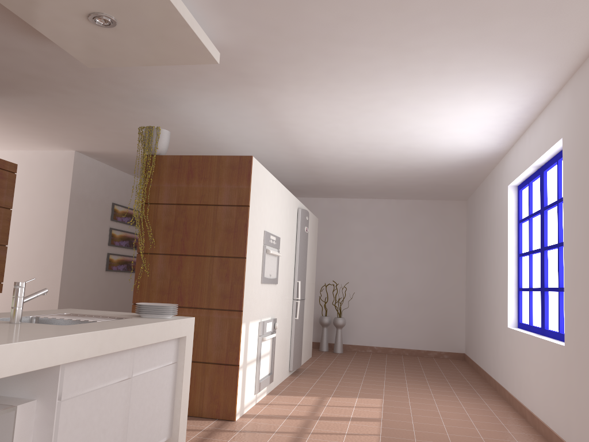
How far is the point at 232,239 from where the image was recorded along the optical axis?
3926 mm

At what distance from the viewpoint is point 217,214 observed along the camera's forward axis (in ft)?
13.0

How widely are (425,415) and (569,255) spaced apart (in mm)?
1798

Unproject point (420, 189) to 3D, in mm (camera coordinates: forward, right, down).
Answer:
(7458, 1838, -467)

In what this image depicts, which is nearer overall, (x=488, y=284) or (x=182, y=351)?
(x=182, y=351)

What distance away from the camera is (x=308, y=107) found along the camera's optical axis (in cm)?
428

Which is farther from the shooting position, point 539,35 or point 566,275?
point 566,275

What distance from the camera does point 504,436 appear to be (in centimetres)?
373

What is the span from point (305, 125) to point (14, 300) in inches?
125

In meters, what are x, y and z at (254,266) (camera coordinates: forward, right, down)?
(4.14, -0.32, 0.37)

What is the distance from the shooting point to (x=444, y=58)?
3.25m

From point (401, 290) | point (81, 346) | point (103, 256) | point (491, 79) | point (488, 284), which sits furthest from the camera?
point (401, 290)

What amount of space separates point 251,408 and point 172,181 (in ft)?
6.40

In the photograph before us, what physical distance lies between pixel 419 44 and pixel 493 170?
3401mm

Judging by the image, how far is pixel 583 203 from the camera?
3144 mm

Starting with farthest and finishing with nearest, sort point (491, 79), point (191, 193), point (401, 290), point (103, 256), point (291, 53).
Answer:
point (401, 290)
point (103, 256)
point (191, 193)
point (491, 79)
point (291, 53)

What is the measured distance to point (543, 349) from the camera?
12.7 ft

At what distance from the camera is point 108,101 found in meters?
4.40

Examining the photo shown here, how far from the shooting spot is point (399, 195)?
26.6 ft

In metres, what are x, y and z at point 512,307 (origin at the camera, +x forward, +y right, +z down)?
(5.09, 2.17, 0.86)

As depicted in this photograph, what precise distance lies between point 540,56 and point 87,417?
10.4ft

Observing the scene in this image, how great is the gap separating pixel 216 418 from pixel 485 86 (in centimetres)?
310

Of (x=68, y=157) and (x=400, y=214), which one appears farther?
(x=400, y=214)
